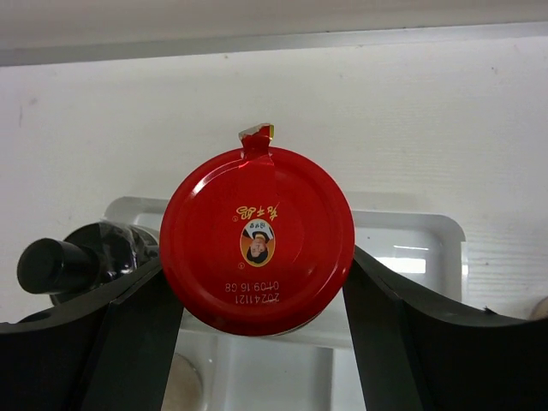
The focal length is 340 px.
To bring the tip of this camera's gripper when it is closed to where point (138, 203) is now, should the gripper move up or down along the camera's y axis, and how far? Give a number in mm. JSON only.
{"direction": "up", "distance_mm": 23}

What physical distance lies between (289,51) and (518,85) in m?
0.207

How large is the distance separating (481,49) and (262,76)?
20.3 cm

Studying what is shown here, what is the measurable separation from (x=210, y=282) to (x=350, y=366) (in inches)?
7.33

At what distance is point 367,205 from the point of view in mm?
281

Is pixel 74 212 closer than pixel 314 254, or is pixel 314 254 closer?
pixel 314 254

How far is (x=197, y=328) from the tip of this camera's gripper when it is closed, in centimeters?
14.0

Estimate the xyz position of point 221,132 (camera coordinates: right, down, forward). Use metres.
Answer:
(-0.051, -0.071, 0.316)

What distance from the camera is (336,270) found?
106 millimetres

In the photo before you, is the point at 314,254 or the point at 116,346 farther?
the point at 314,254

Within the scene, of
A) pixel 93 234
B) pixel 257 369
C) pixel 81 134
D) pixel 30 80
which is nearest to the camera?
pixel 93 234

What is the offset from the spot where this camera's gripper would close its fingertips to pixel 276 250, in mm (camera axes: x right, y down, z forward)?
(5, -6, -39)

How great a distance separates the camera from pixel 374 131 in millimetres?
297

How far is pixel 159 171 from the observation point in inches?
12.36

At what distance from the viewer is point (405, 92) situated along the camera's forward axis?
0.302 metres

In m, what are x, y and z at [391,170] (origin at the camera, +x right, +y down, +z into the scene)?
(0.099, -0.032, 0.286)

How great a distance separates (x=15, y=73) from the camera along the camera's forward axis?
367 millimetres

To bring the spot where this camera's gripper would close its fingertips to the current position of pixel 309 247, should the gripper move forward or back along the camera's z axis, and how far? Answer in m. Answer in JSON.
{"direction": "back", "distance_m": 0.040}

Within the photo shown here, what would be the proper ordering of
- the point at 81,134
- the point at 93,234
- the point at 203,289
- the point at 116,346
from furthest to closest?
the point at 81,134
the point at 93,234
the point at 203,289
the point at 116,346

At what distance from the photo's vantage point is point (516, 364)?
0.046 m

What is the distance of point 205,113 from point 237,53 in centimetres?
7.1

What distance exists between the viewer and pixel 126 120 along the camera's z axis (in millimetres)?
333

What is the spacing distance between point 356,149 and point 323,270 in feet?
0.687

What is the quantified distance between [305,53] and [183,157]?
0.508 feet

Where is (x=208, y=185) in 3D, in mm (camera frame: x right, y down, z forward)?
(-23, -8, 117)

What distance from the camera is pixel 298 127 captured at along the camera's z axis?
307mm

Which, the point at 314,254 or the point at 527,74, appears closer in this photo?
the point at 314,254
